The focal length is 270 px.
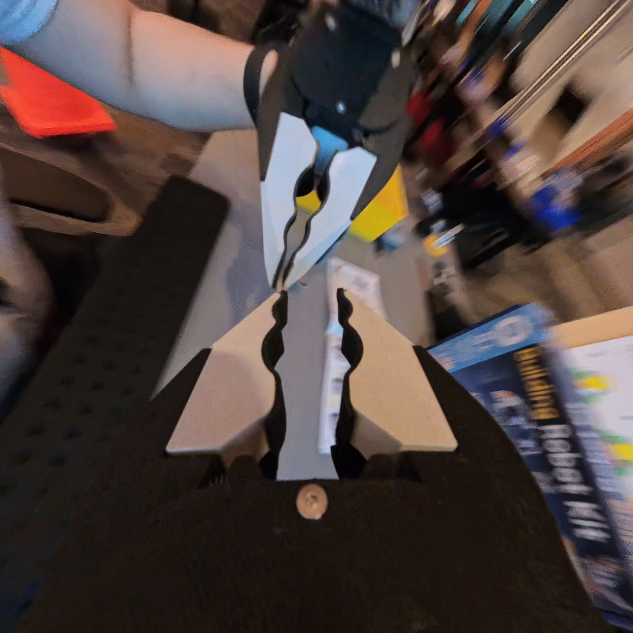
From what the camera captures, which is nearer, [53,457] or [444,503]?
[444,503]

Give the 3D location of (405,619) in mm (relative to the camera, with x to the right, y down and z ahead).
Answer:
(13, 43, 38)

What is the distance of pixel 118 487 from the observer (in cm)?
5.6

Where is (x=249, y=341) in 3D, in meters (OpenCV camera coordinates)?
(-0.024, 0.009, 0.097)

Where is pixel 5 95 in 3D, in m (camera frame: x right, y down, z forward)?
(-1.196, -0.850, 1.021)

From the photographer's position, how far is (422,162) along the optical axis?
3425 mm

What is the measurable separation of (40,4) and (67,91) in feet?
4.168

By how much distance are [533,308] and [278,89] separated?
1.381 ft

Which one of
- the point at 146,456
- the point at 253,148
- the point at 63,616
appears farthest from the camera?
the point at 253,148

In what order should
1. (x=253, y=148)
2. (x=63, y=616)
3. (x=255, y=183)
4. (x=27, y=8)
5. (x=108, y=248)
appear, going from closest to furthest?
(x=63, y=616) < (x=27, y=8) < (x=108, y=248) < (x=255, y=183) < (x=253, y=148)

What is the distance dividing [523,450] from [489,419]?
35.2cm

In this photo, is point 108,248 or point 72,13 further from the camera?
point 108,248

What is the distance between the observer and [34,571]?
0.635 ft

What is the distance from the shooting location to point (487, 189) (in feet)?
7.730

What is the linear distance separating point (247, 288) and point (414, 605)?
41.3 cm

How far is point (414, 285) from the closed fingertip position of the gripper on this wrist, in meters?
0.585

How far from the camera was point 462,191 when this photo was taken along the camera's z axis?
2.732m

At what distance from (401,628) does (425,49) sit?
20.942ft

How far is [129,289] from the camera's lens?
1.033ft

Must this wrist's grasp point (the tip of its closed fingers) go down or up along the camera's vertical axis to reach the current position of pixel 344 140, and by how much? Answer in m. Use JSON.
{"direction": "up", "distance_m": 0.103}

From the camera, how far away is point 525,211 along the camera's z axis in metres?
1.920

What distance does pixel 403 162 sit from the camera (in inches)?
119.77

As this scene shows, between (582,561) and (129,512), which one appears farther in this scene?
(582,561)

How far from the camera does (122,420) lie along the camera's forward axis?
0.257 m

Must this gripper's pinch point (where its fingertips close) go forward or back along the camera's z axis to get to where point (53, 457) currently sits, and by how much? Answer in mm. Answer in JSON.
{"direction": "forward", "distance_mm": 71}

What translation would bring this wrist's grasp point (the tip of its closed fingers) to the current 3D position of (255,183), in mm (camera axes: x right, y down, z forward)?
(-124, -259, 391)

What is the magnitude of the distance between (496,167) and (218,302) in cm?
264.5
